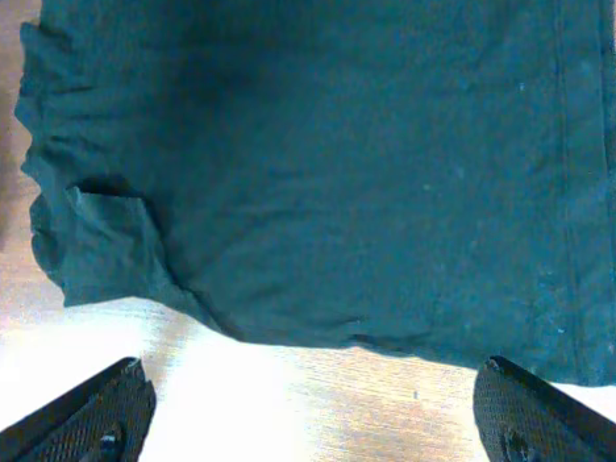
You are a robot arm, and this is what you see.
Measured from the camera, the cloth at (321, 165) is 34.7 centimeters away.
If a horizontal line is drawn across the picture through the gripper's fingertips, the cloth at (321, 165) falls above it.
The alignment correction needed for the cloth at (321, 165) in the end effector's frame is 0.7 centimeters to the right and 3.0 centimeters down.
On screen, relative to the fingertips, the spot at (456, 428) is lower.
